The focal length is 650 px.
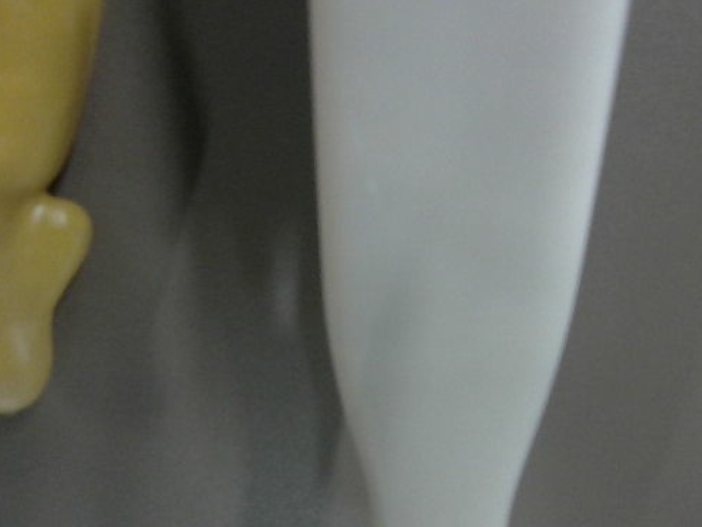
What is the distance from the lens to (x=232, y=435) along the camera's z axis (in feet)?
0.584

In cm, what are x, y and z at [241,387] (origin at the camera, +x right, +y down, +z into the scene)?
(-2.9, 3.3, 17.3)

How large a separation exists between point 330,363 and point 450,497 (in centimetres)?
4.8

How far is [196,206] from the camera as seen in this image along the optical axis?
15.5 centimetres

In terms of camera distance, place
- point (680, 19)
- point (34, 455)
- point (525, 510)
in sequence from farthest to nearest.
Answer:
point (525, 510)
point (34, 455)
point (680, 19)

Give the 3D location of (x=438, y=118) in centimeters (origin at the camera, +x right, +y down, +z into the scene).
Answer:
(1.6, -2.7, 12.1)

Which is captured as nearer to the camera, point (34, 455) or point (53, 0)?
point (53, 0)

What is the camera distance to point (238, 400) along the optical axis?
6.87 inches

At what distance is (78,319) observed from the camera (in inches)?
6.39

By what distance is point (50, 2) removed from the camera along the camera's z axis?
12.4cm

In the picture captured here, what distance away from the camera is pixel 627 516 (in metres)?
0.203

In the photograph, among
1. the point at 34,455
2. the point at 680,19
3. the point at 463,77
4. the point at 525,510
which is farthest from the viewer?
the point at 525,510

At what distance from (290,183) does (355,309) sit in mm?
39

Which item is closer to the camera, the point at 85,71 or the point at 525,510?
the point at 85,71

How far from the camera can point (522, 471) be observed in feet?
0.634

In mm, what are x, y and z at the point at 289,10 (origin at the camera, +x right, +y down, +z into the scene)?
(-13, -55, 143)

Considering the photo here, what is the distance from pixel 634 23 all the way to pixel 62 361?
0.528 ft

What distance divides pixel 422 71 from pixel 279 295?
70mm

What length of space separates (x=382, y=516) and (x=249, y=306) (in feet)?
0.195

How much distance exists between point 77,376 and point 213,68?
84mm

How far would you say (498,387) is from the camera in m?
0.140

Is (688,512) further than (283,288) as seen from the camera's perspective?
Yes

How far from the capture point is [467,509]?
14.4cm
